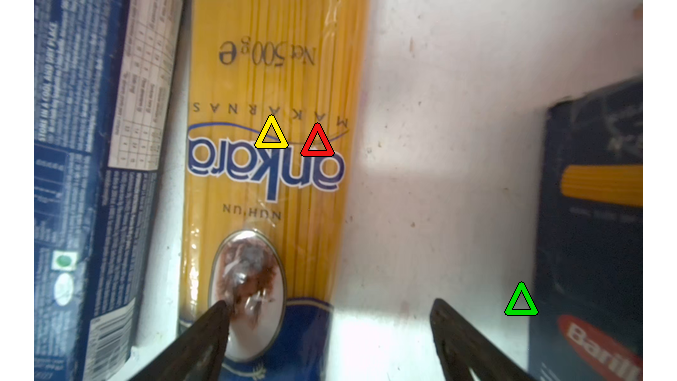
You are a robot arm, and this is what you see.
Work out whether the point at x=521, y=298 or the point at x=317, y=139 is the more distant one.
the point at x=521, y=298
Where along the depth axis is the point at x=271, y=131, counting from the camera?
3.7 inches
